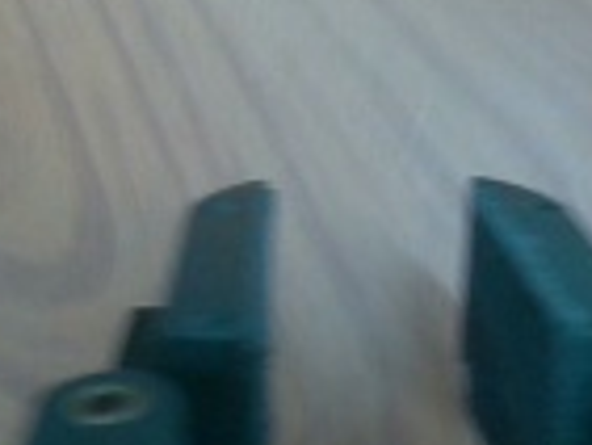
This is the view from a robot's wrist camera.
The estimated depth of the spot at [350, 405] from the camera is 13.1cm.
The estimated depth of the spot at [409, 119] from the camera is 14.0cm.
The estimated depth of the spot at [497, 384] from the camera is 9.1cm.
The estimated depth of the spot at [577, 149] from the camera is 13.6cm.
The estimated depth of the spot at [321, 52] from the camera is 14.4cm.
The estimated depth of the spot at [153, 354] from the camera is 7.6cm.
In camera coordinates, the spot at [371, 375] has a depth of 13.2cm.
